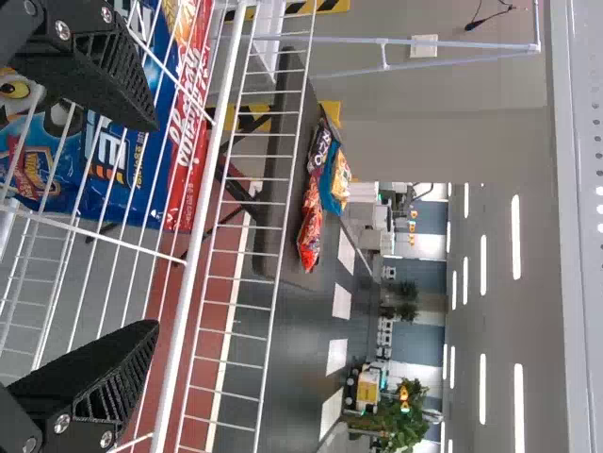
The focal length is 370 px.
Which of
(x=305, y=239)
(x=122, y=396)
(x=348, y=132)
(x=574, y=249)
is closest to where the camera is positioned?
(x=122, y=396)

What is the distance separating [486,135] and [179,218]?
65.00 inches

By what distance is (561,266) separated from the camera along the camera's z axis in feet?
0.98

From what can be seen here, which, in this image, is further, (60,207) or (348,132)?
(348,132)

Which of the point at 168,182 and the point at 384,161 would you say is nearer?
the point at 168,182

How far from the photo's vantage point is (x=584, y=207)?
1.014 ft

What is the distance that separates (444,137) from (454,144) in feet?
0.28

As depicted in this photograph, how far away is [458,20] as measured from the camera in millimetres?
1658

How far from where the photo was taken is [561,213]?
1.020 ft

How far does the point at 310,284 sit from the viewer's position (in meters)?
1.56

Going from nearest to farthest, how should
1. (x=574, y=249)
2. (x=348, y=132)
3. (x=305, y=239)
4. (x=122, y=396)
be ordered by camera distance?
(x=122, y=396) → (x=574, y=249) → (x=305, y=239) → (x=348, y=132)

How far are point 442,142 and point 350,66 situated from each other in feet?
1.88

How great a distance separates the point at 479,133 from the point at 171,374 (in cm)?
169.1

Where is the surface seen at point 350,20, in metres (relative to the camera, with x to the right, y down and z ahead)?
(0.227, -1.026, 1.853)

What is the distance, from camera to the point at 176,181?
389mm

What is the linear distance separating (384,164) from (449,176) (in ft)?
1.23

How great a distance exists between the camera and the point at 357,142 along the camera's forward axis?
6.317 ft

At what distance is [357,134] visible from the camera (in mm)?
1847

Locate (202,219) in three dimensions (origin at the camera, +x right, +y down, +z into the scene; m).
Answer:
(-0.112, -0.005, 0.403)

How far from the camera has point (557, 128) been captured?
32.7 cm

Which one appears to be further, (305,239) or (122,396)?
(305,239)

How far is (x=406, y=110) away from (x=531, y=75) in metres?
0.50

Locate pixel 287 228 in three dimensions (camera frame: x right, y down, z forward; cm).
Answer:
(-6.0, 1.5, 124.8)
